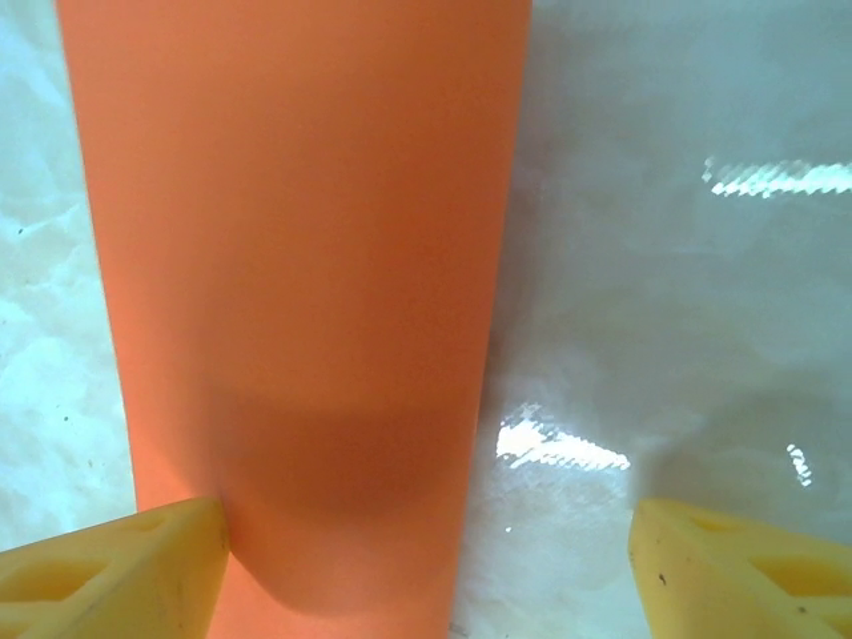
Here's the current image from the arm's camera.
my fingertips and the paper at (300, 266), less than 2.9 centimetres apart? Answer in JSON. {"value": false}
